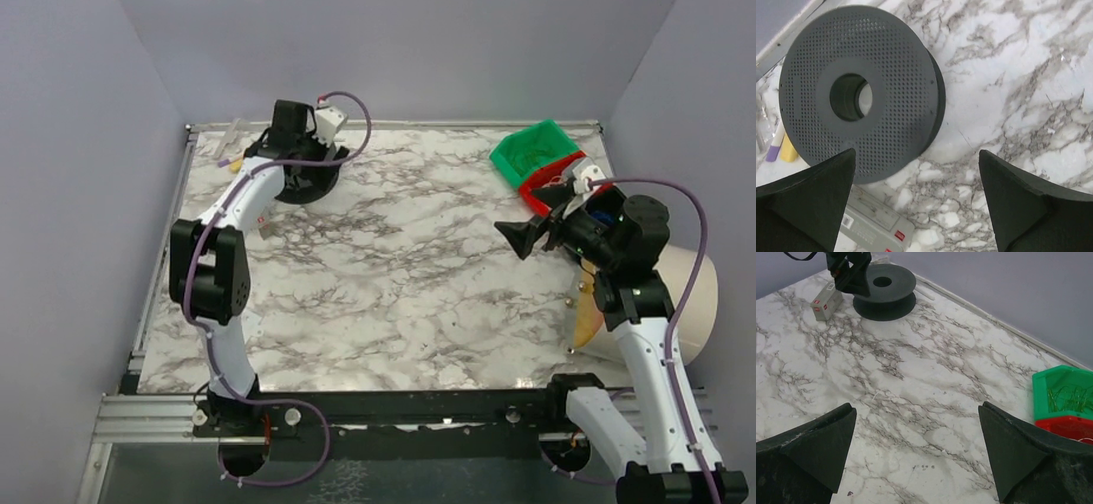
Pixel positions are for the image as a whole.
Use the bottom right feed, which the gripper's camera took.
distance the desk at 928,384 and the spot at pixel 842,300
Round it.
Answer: 41 cm
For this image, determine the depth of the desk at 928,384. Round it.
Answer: 51 cm
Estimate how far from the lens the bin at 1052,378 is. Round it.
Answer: 48 cm
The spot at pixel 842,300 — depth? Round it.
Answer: 67 cm
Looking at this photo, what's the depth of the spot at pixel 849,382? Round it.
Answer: 50 cm
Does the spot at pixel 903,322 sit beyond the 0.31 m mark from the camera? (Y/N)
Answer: Y
